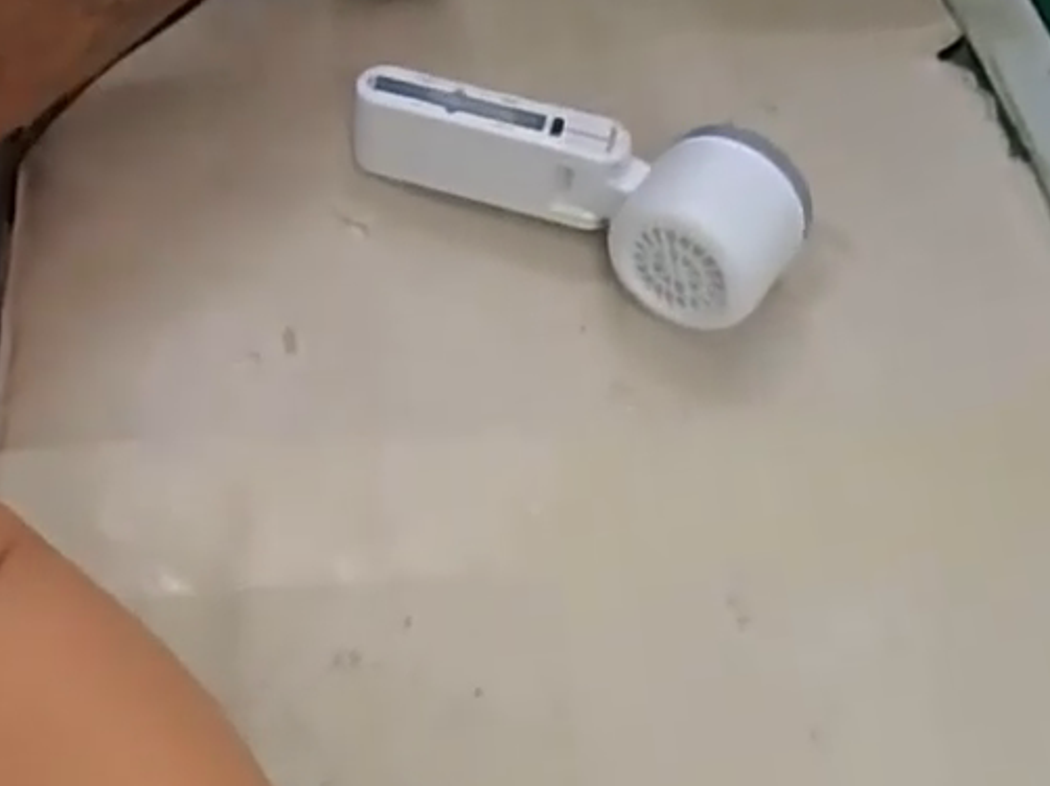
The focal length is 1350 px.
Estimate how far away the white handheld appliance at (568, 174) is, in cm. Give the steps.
Opposite edges: (364, 71), (781, 278)
True size ≈ 17.4 cm
Size in pixels = √((781 − 364)² + (278 − 71)²) = 466 px
Distance from the camera = focal length × true size / size in pixels = 1350 × 17.4 / 466 = 50.4 cm
